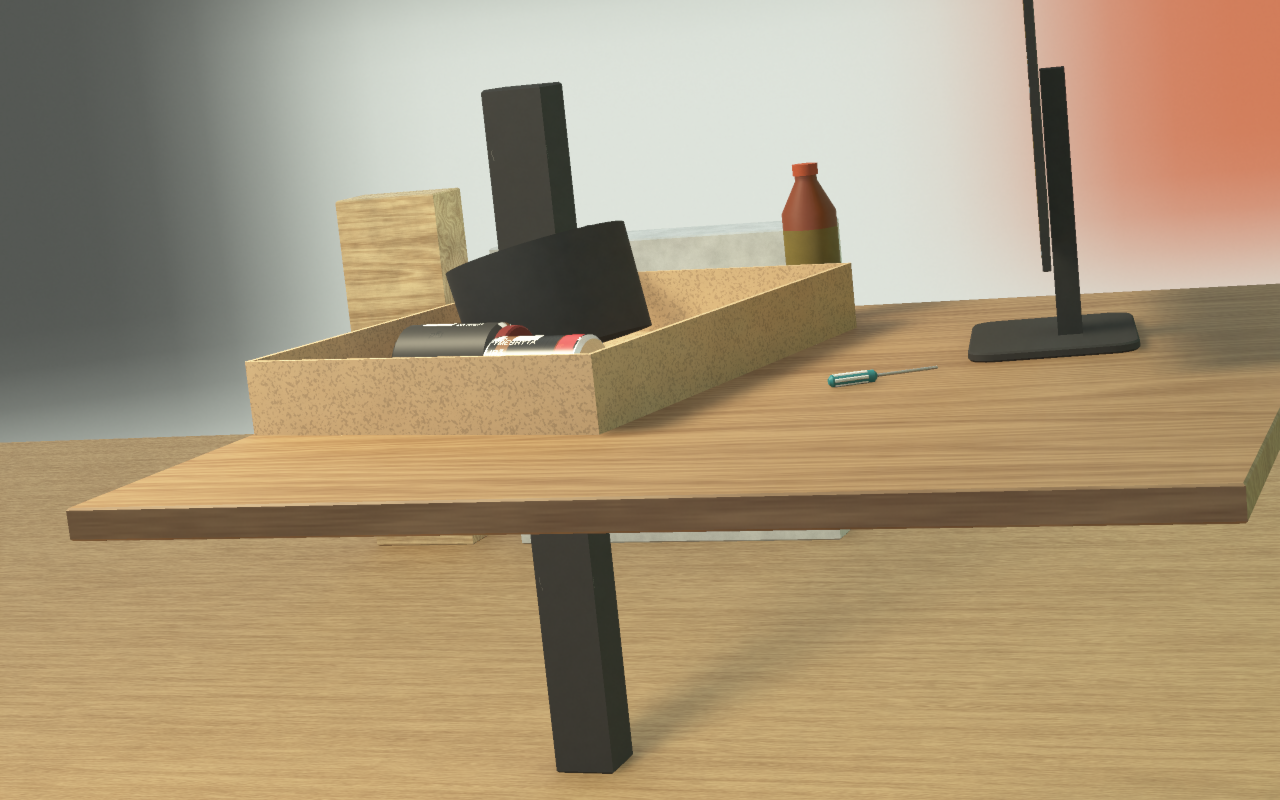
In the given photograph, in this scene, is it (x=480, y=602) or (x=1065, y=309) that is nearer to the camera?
(x=1065, y=309)

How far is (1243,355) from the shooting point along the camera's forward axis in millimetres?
2150

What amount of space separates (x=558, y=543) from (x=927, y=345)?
1575 millimetres

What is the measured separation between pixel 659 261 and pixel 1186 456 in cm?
382.0

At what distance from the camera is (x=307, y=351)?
234.4 centimetres

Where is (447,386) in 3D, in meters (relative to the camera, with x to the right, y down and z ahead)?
(-0.183, -0.013, 2.151)

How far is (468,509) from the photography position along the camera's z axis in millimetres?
1847

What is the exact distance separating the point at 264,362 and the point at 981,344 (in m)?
0.724

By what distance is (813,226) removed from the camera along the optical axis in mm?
2633

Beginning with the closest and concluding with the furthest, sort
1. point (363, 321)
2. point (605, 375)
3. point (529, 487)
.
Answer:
point (529, 487), point (605, 375), point (363, 321)

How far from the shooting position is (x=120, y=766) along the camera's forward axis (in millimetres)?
4274

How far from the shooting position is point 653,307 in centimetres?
271.2

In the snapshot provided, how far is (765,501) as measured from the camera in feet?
5.756

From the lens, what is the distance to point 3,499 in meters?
7.181

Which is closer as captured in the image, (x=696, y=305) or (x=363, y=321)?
(x=696, y=305)

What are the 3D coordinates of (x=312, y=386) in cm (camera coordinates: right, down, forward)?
(-32.2, -1.3, 222.8)

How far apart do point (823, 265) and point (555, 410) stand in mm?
597
